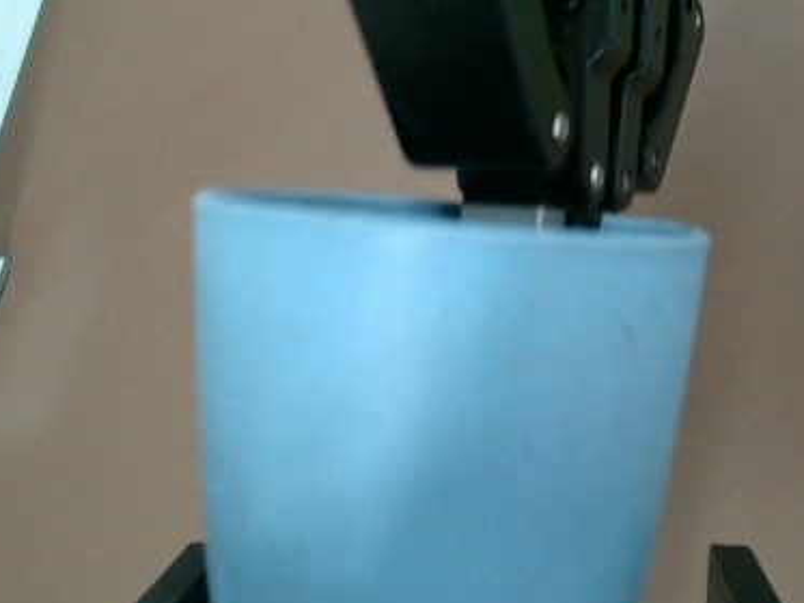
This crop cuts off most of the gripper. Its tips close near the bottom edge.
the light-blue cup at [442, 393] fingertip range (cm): 6
